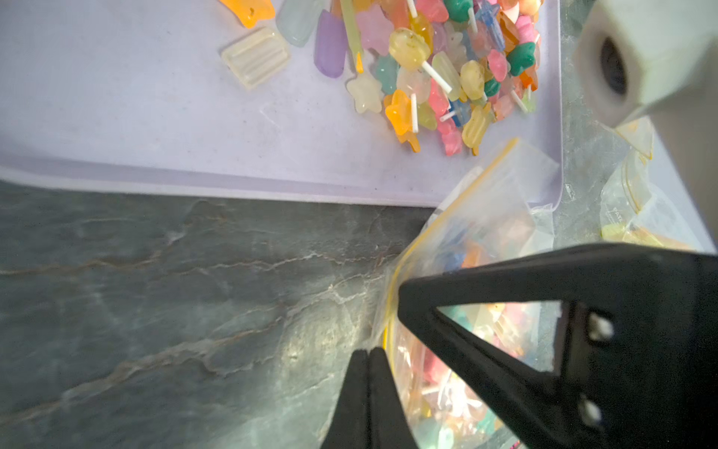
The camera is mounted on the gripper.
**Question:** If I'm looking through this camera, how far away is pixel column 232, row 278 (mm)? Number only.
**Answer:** 102

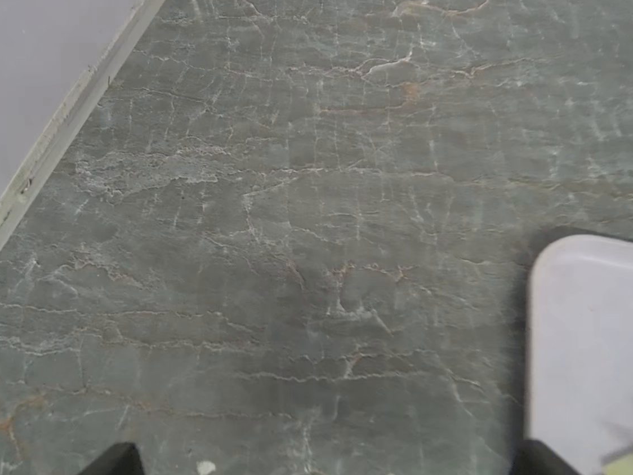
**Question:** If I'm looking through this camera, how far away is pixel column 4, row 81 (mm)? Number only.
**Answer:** 278

